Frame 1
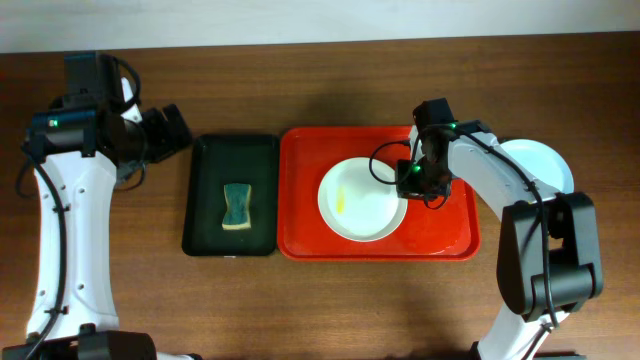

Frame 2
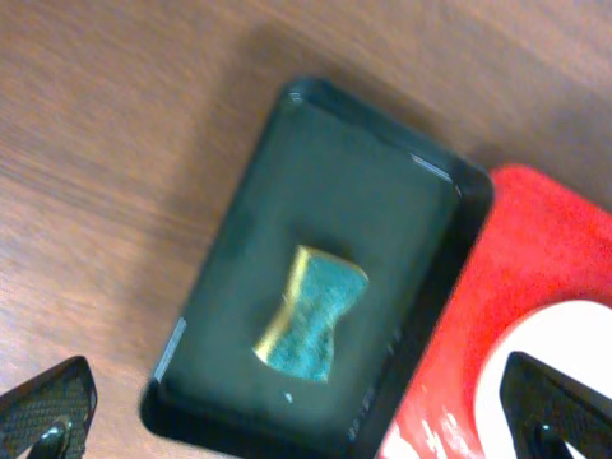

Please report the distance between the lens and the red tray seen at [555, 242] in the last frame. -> Roughly 393 mm
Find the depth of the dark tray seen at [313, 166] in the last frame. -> Roughly 327 mm
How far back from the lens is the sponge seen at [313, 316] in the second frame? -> Roughly 312 mm
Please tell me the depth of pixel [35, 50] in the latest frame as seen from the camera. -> Roughly 275 mm
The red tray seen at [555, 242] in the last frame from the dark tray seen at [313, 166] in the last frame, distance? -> Roughly 248 mm
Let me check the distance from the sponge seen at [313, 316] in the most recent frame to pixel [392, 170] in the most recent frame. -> Roughly 136 mm
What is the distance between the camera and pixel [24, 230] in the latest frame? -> Roughly 283 mm
